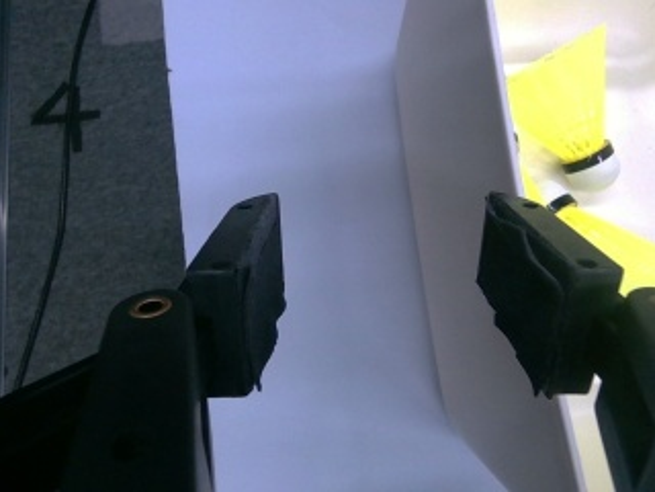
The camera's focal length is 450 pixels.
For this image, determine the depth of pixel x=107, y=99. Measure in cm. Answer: Its depth is about 95.3 centimeters.
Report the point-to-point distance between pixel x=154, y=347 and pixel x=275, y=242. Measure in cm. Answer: approx 4.0 centimeters
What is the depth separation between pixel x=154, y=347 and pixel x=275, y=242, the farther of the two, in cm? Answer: My estimate is 3.4 centimeters.
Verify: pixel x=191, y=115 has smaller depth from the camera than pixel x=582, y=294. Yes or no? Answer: no
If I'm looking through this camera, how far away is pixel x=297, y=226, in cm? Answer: Looks like 25.3 centimeters.
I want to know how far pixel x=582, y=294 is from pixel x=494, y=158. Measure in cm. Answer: Around 4.4 centimeters.
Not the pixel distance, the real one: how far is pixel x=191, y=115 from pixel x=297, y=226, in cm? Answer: Just about 9.1 centimeters.
